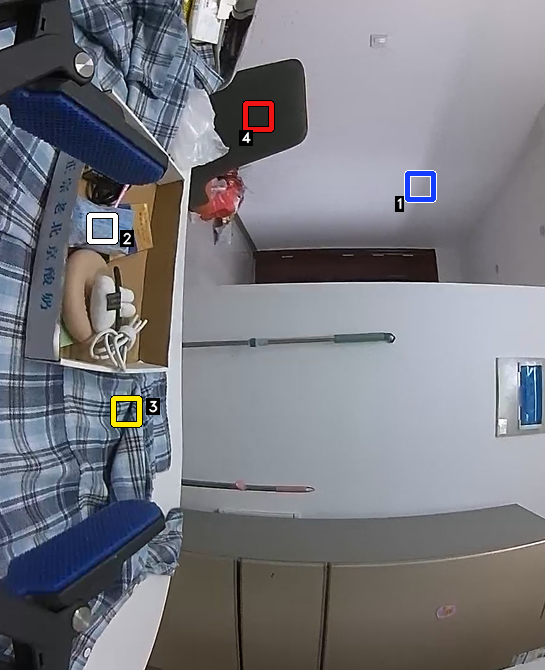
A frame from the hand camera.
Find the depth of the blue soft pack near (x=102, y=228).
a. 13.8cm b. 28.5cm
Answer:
b. 28.5cm
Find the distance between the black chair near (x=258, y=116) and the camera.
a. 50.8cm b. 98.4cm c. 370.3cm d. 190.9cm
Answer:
b. 98.4cm
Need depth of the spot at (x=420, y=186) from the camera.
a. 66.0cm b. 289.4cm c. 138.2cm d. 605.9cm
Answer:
b. 289.4cm
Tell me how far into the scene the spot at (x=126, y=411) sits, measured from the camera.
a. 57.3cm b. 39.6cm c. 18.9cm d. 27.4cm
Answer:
b. 39.6cm
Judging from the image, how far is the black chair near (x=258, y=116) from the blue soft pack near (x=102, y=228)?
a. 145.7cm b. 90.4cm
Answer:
b. 90.4cm
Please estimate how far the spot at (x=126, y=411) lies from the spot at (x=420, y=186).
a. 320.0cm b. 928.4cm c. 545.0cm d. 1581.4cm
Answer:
a. 320.0cm
